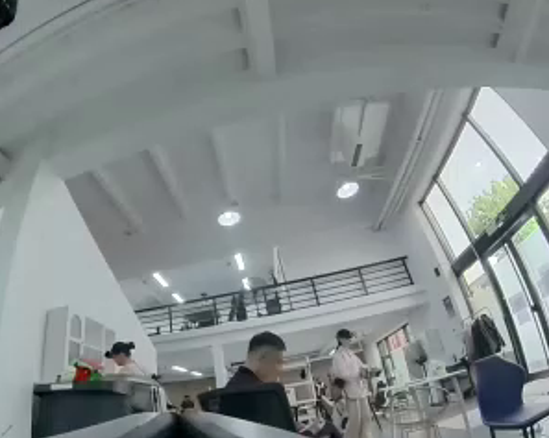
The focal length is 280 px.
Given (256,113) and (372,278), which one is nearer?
(256,113)

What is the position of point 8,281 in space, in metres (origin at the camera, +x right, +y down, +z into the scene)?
(-1.191, 0.247, 0.864)

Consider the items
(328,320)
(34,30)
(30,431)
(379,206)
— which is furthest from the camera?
(379,206)

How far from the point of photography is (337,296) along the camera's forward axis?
6995mm

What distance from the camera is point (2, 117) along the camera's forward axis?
1256 mm

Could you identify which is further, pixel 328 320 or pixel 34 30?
pixel 328 320

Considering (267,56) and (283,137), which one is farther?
(283,137)

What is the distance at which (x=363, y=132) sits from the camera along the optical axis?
19.456ft

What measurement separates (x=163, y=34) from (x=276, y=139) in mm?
4907

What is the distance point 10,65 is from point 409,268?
825.1 centimetres

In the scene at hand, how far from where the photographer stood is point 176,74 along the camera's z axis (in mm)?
1605

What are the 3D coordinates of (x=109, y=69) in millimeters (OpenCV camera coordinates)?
(-891, -938, 1402)

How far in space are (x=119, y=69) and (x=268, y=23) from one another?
87.6cm

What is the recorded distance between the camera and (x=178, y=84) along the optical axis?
5.369ft

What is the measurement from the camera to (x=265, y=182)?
23.271 ft

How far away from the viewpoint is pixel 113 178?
562.4 centimetres

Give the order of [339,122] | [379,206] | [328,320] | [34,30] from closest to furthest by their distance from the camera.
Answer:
[34,30]
[339,122]
[328,320]
[379,206]

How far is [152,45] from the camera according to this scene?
1.407m

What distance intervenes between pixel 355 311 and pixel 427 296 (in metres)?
1.781

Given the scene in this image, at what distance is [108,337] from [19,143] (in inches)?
92.78

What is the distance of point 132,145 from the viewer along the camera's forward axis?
1549 millimetres

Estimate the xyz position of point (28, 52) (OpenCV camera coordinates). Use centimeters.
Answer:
(-125.8, -103.6, 109.4)

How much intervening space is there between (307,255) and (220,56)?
6.380 meters
